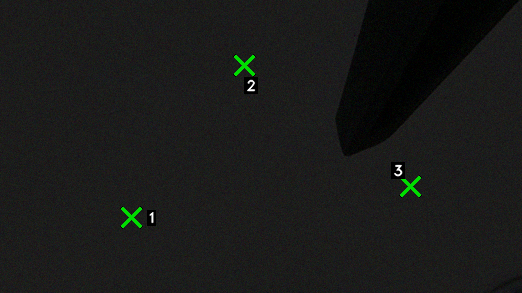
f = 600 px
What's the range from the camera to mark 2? 0.309 metres.
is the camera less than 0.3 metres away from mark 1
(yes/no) No.
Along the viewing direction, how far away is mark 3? 0.399 metres.
